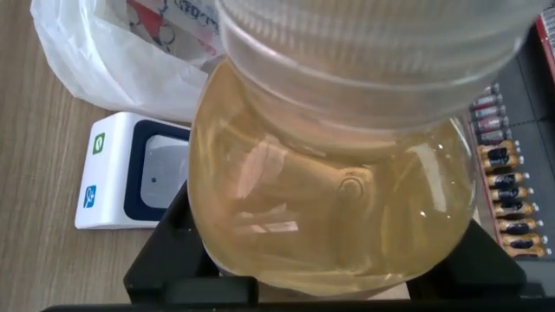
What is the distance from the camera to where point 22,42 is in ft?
0.706

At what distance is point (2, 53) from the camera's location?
0.206 m

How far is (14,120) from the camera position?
8.08 inches

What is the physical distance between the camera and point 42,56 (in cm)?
22.2

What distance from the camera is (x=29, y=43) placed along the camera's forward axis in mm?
218

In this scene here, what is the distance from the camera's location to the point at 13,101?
0.206m

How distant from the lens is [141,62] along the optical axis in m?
0.223

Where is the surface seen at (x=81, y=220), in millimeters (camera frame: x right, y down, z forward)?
(-155, 53, 220)

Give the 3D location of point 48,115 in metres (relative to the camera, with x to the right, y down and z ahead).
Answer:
(-0.181, -0.030, 0.221)

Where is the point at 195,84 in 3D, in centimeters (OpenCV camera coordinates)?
(-7.6, -6.4, 26.0)

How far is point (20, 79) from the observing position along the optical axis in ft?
0.692

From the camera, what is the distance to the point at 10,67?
20.8 centimetres
